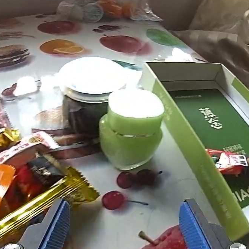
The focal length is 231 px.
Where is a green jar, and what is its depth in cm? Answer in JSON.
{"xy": [132, 129], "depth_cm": 18.8}
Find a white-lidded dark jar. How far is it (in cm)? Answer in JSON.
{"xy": [92, 84], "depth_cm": 21.4}
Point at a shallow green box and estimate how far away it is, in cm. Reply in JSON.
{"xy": [199, 155], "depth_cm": 22.1}
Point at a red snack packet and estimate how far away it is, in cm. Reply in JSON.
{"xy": [230, 160], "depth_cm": 23.4}
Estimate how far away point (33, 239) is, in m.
0.083
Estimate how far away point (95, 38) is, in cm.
42.0
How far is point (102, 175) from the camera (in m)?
0.220
